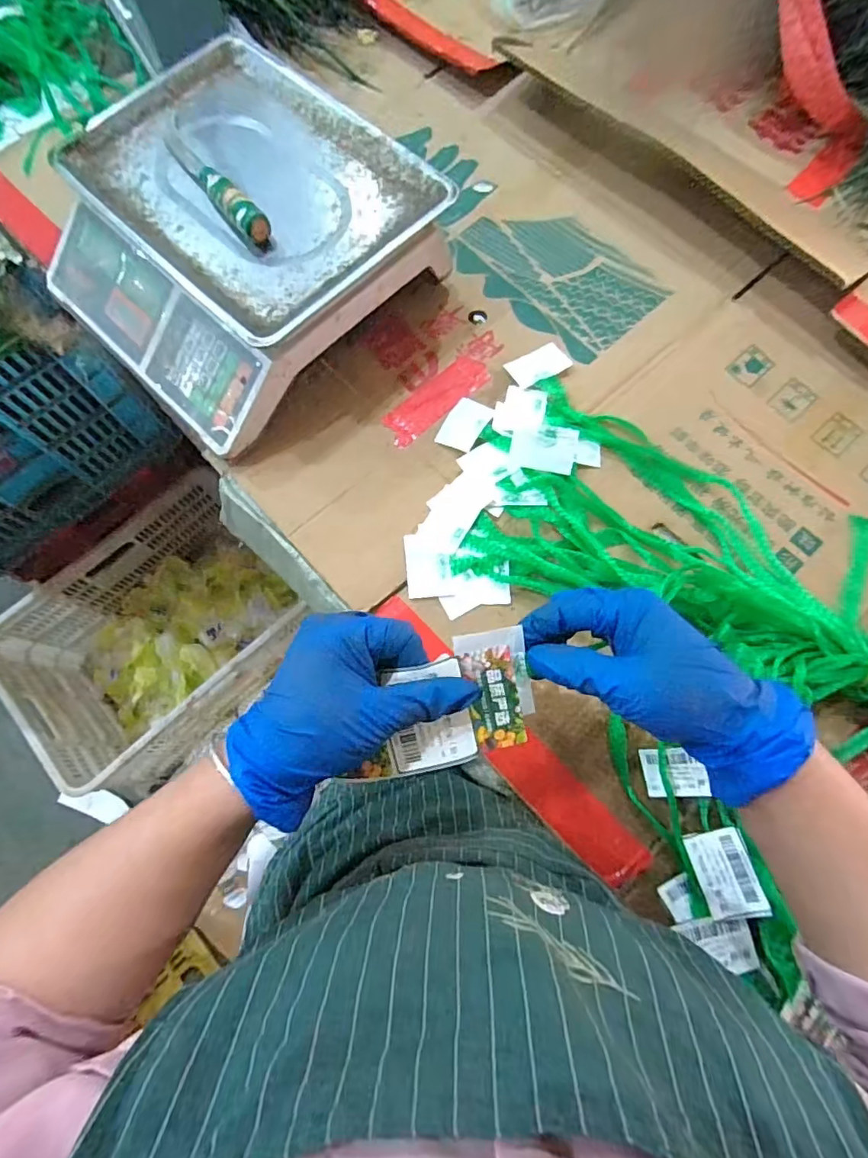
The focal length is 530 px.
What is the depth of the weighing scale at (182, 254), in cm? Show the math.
Opposite edges: (104, 343), (365, 117)
Physical span: about 35.1 cm
Span in the image = sqrt((365 - 104)^2 + (343 - 117)^2) = 345 px
Distance = focal length * physical span / span in the image = 530 * 35.1 / 345 = 53.9 cm
